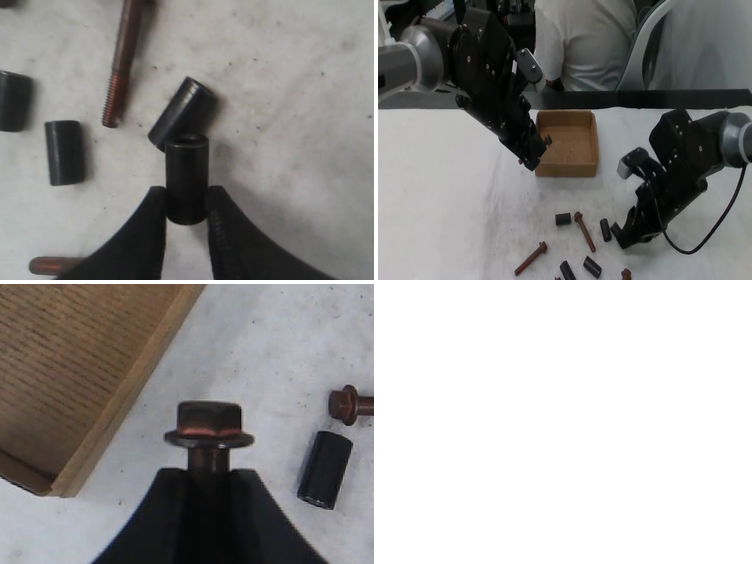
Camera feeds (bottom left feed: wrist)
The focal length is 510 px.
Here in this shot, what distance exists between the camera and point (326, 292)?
27.3cm

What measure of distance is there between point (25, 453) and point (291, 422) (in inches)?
5.19

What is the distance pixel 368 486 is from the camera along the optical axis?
25.5 centimetres

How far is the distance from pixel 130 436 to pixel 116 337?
53mm

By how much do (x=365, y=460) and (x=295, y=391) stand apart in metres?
0.048

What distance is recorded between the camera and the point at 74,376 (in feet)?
0.860

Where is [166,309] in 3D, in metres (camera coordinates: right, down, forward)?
(-0.011, -0.061, 0.269)

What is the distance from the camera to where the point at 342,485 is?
0.255 metres

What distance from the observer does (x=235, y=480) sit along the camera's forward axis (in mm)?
110

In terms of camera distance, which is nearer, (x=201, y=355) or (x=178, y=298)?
(x=178, y=298)

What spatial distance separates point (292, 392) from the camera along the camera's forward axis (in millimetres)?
263

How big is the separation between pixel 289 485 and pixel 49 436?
0.120 metres

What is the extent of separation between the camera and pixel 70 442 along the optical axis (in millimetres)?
256

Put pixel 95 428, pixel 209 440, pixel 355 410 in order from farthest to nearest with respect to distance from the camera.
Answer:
pixel 355 410
pixel 95 428
pixel 209 440

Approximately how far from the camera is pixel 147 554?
83 mm

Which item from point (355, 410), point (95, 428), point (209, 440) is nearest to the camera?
point (209, 440)

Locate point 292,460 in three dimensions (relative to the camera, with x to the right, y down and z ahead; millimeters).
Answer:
(52, 18, 257)

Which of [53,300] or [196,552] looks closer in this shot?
[196,552]

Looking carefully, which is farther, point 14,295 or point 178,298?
point 14,295

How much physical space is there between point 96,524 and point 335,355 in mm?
147

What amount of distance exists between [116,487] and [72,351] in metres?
0.073

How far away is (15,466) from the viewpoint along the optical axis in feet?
0.799

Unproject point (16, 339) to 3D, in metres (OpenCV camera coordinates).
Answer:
(-0.089, -0.044, 0.266)
